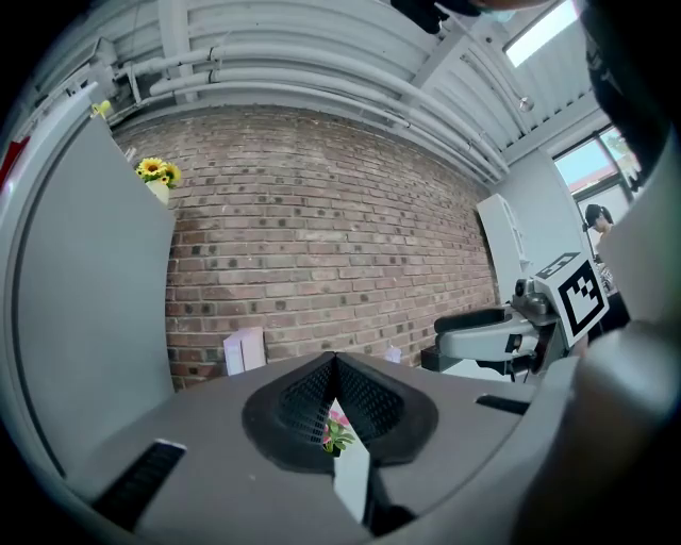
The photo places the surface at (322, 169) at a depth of 78.8cm.
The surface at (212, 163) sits 58.2cm from the camera.
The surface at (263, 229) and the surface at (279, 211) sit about 11.1cm from each other.
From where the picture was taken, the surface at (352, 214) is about 78.9cm away.
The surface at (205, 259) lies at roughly 52.0cm from the camera.
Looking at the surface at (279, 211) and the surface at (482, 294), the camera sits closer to the surface at (279, 211).
